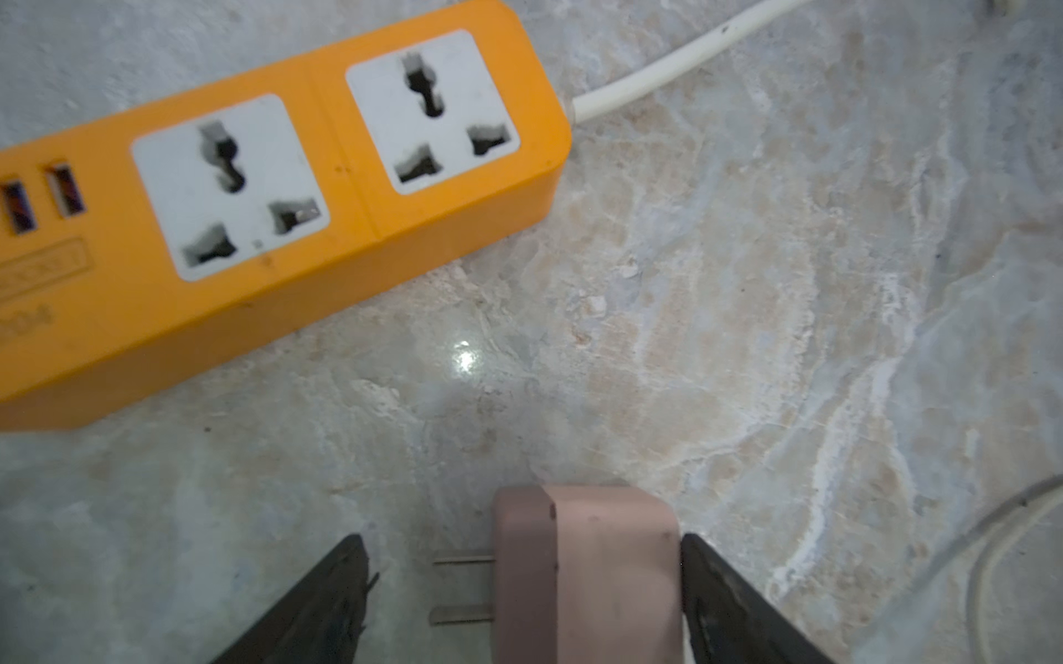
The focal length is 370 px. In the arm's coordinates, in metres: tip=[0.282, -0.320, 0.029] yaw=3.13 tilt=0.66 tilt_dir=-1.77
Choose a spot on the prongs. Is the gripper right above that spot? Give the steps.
Prongs: pixel (462, 616)
Spot straight below the gripper: (516, 528)
Error right in the image ~ -0.015 m
Error up in the image ~ -0.021 m
Image right, in the arm's axes = (cos(yaw), sin(yaw)) = (cos(3.13), sin(3.13)) = (-1.000, 0.012)
Image up, in the arm's axes = (-sin(yaw), cos(yaw)) = (-0.012, -1.000)
Move = error right * image right + error up * image up = -0.015 * (-1.000, 0.012) + (-0.021) * (-0.012, -1.000) = (0.015, 0.021) m
New position = tip + move = (0.282, -0.320) + (0.015, 0.021) = (0.297, -0.299) m
Distance to move = sqrt(0.015**2 + 0.021**2) = 0.026 m
Lined up (within 0.02 m)? 0.026 >= 0.02, so no
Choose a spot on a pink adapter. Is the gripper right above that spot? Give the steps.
Pink adapter: pixel (593, 575)
Spot straight below the gripper: (516, 528)
Error right in the image ~ 0.015 m
Error up in the image ~ -0.003 m
Image right, in the arm's axes = (cos(yaw), sin(yaw)) = (cos(3.13), sin(3.13)) = (-1.000, 0.012)
Image up, in the arm's axes = (-sin(yaw), cos(yaw)) = (-0.012, -1.000)
Move = error right * image right + error up * image up = 0.015 * (-1.000, 0.012) + (-0.003) * (-0.012, -1.000) = (-0.015, 0.003) m
New position = tip + move = (0.282, -0.320) + (-0.015, 0.003) = (0.267, -0.317) m
Distance to move = sqrt((-0.015)**2 + 0.003**2) = 0.015 m
Lined up (within 0.02 m)? 0.015 < 0.02, so yes
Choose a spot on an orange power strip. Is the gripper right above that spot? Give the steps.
Orange power strip: pixel (275, 189)
Spot straight below the gripper: (516, 528)
Error right in the image ~ -0.060 m
Error up in the image ~ 0.079 m
Image right, in the arm's axes = (cos(yaw), sin(yaw)) = (cos(3.13), sin(3.13)) = (-1.000, 0.012)
Image up, in the arm's axes = (-sin(yaw), cos(yaw)) = (-0.012, -1.000)
Move = error right * image right + error up * image up = -0.060 * (-1.000, 0.012) + 0.079 * (-0.012, -1.000) = (0.059, -0.080) m
New position = tip + move = (0.282, -0.320) + (0.059, -0.080) = (0.341, -0.400) m
Distance to move = sqrt(0.059**2 + (-0.080)**2) = 0.099 m
Lined up (within 0.02 m)? 0.099 >= 0.02, so no
